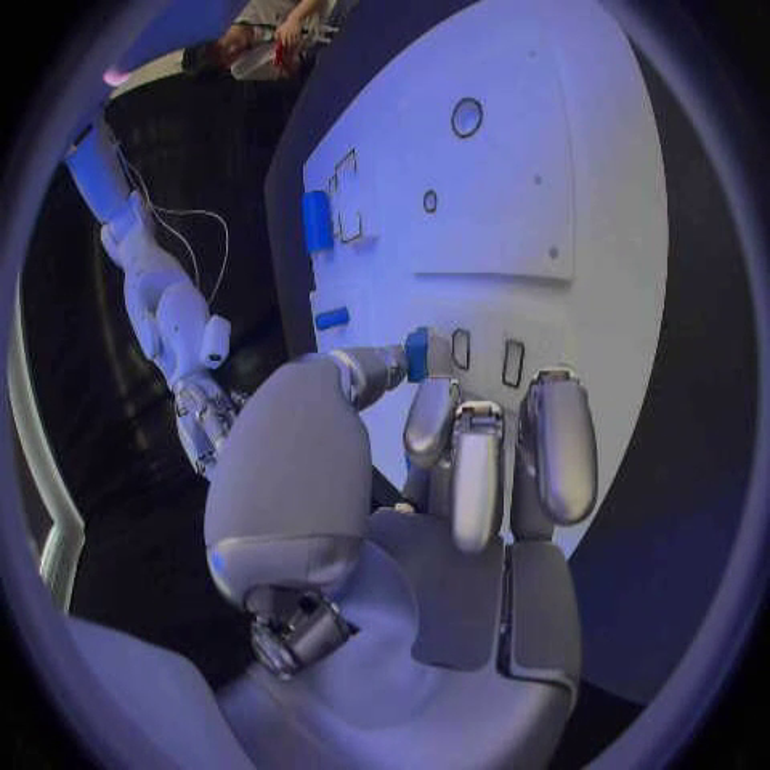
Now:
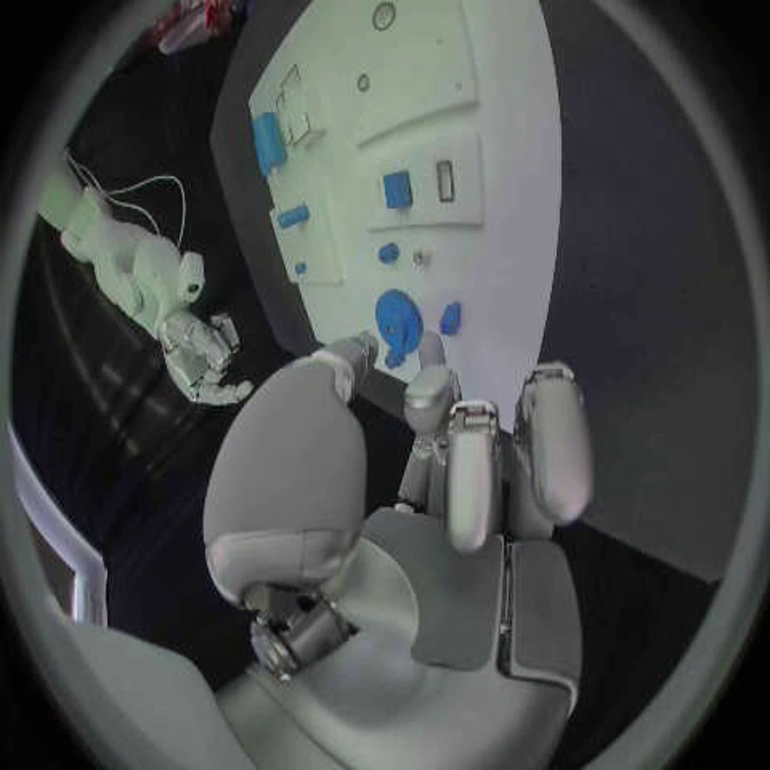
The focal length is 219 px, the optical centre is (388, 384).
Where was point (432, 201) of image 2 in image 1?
[492, 378]
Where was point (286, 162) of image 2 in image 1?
[332, 253]
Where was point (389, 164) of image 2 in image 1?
[448, 313]
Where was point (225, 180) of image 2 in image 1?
[272, 235]
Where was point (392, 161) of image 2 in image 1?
[452, 311]
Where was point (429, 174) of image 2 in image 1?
[494, 347]
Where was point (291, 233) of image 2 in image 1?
[328, 334]
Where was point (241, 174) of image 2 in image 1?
[288, 238]
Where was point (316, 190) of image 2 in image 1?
[361, 299]
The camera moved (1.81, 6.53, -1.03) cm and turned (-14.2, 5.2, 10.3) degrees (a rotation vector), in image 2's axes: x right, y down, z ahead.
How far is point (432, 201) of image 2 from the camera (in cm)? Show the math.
Same point in image 1: (492, 378)
Lens distortion: too large to triangulate
Estimated depth ≈ 14.3 cm
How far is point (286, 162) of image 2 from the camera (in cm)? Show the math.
Same point in image 1: (332, 253)
Lens distortion: too large to triangulate
Estimated depth ≈ 21.5 cm
